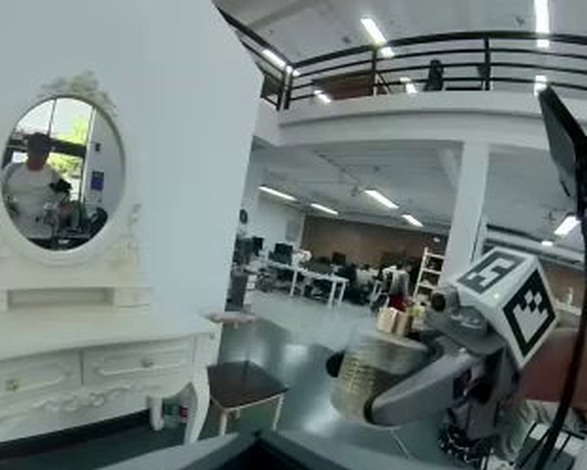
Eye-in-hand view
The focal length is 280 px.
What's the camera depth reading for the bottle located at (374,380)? 17.8cm
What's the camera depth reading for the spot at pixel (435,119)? 183.2cm
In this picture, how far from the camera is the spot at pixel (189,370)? 87.5cm
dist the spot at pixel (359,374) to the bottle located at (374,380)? 1.1cm
